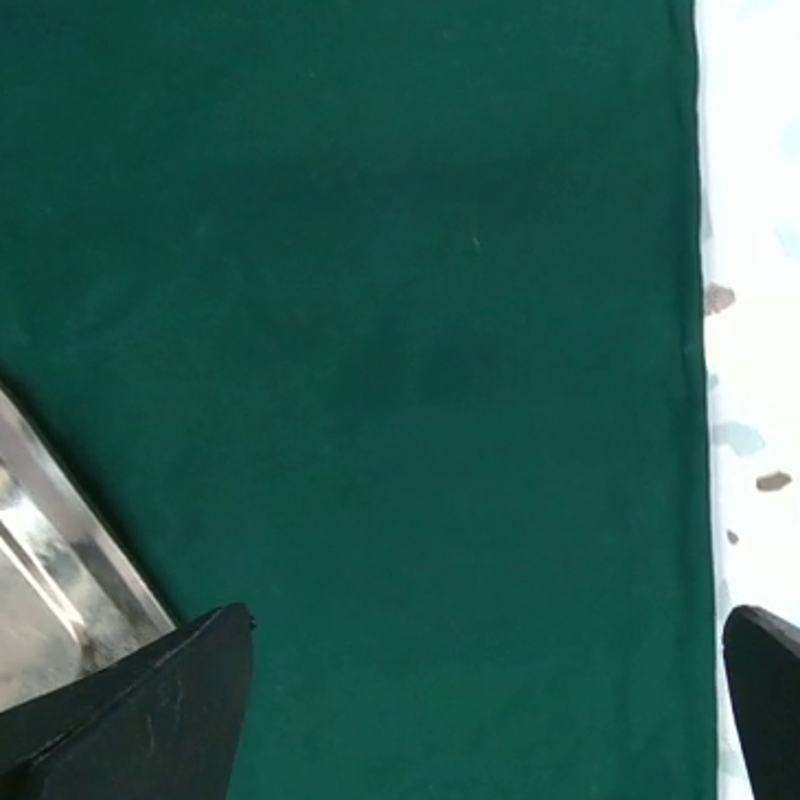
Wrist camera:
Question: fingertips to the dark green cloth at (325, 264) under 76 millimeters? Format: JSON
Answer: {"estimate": false}

